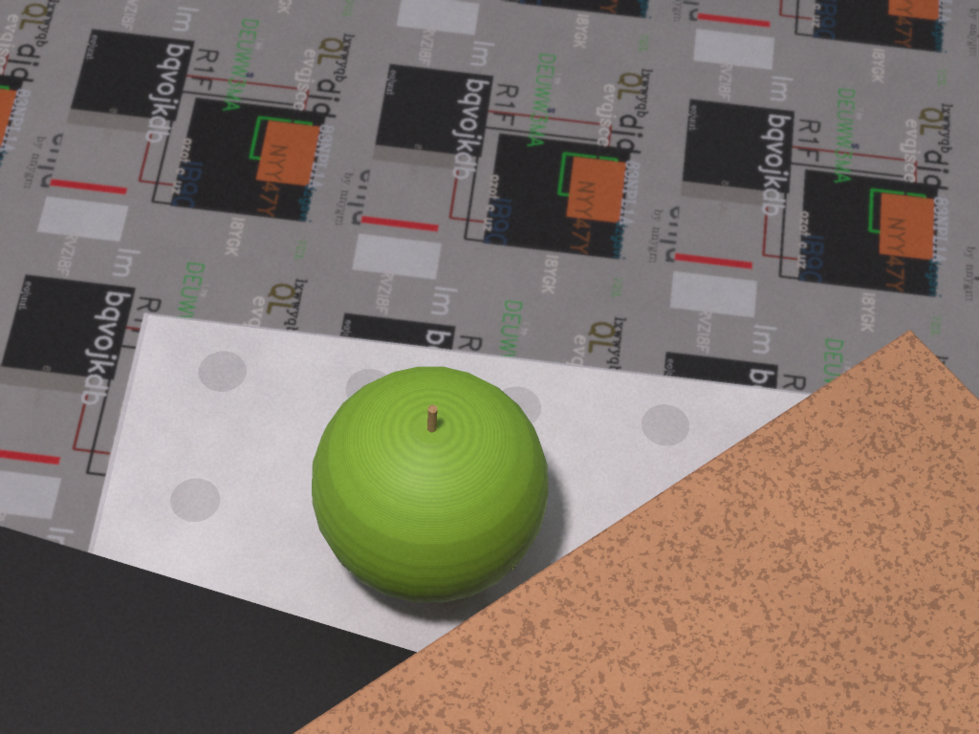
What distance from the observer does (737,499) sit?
61.5 cm

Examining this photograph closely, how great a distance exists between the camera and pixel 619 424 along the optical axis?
717 mm

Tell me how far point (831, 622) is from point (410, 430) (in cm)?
12.4

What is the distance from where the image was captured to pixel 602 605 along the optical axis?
597mm

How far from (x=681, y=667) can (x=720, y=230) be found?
3.066 feet

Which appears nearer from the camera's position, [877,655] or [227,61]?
[877,655]

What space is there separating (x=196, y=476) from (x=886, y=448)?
0.204m

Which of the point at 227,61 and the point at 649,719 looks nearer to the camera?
the point at 649,719

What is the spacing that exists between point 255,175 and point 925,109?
436 mm

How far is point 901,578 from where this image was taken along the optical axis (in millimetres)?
605

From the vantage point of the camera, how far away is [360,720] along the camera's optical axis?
579 mm

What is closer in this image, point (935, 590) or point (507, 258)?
point (935, 590)

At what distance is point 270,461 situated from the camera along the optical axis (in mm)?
705

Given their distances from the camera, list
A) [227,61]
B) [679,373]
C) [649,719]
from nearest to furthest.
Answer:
[649,719]
[679,373]
[227,61]

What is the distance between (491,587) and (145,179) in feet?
2.855

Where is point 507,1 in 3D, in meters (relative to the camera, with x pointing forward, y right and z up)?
(1.599, 0.012, 0.243)

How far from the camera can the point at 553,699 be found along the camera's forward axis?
583 mm

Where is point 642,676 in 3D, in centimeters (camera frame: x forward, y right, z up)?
(58.8, 3.8, -7.6)

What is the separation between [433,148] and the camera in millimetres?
1531

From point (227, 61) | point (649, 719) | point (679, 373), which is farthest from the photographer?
point (227, 61)

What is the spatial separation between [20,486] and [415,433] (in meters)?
0.790

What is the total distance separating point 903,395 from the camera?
0.634 meters

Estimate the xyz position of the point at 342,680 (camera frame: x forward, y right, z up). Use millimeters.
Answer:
(666, -41, -87)
